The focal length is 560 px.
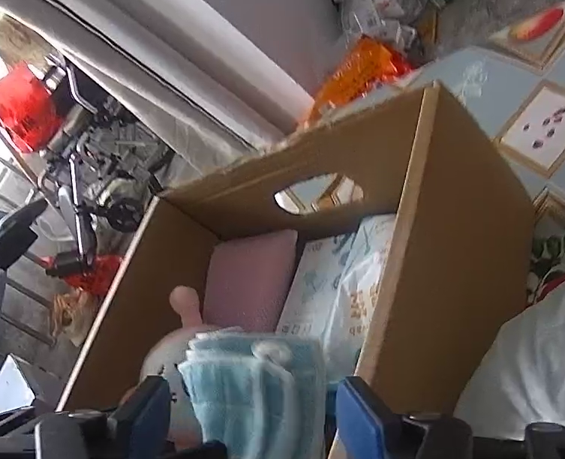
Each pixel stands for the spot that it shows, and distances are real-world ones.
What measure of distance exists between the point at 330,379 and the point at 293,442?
0.162 ft

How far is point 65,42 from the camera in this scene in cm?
144.2

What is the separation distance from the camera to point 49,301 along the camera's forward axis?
90.17 inches

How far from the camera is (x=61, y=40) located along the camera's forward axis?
4.713 ft

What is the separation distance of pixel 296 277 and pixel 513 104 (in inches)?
8.79

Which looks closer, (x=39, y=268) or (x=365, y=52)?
(x=365, y=52)

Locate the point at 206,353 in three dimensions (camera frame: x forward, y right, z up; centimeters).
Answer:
(34.6, -4.7, -7.8)

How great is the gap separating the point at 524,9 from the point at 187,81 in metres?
0.945

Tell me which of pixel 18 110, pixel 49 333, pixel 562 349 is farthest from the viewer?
pixel 49 333

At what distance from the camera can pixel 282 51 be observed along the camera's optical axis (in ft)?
5.131

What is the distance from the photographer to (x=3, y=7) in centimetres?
133.9

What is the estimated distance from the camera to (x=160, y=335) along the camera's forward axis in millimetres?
461

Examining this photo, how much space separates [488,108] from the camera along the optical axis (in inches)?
16.96

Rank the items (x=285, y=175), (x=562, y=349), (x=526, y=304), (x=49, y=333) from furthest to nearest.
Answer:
(x=49, y=333) > (x=285, y=175) > (x=526, y=304) > (x=562, y=349)

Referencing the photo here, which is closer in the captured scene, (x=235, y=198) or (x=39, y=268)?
(x=235, y=198)

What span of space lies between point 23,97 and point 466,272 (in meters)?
2.022

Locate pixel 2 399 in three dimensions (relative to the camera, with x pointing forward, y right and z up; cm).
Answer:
(114.5, -64.8, -39.1)

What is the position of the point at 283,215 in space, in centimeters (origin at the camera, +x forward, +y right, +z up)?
(45.5, 0.1, 1.1)

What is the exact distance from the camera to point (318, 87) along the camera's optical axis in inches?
64.26

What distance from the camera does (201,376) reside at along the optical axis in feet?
1.107

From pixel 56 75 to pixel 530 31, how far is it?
1.893m

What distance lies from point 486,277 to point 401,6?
4.826ft

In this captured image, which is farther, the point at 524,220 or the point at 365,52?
the point at 365,52
